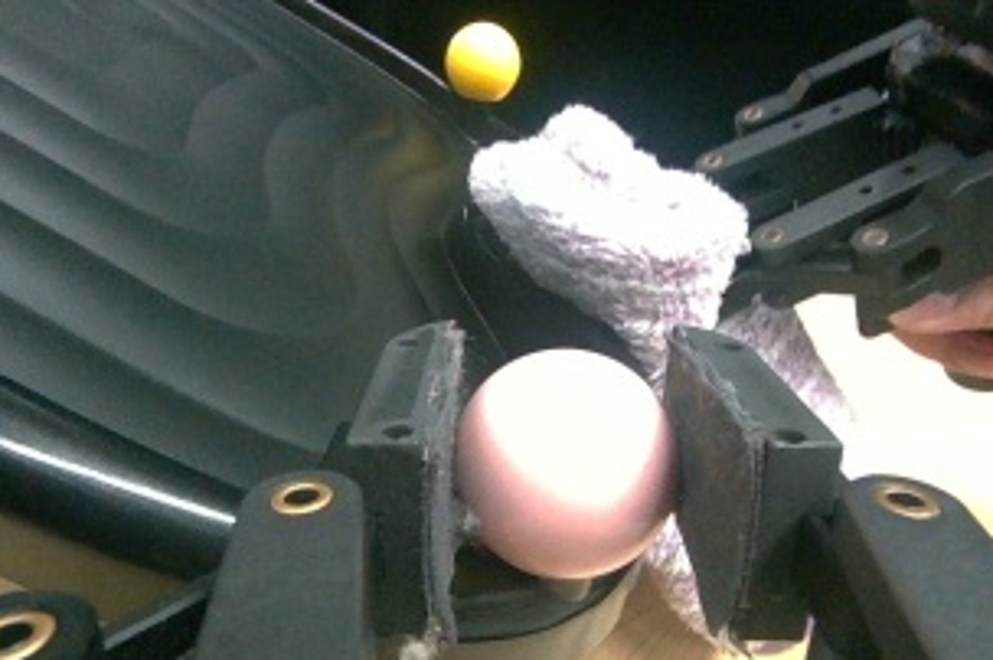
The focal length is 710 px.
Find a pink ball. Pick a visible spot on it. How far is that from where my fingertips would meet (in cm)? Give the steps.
Where the fingertips would meet: pixel (557, 410), depth ≈ 11.4 cm
Pink ball: pixel (556, 462), depth ≈ 8.9 cm
Forward = object depth - fingertip depth = 8.9 - 11.4 = -2.5 cm
Right of the fingertips ≈ -0.2 cm
Down from the fingertips ≈ 0.5 cm
Distance = sqrt(forward^2 + right^2 + down^2) = sqrt((-2.5)^2 + (-0.2)^2 + 0.5^2) = 2.6 cm
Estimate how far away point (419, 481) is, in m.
0.073
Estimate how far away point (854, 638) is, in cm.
6.5
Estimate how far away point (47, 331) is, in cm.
9.9
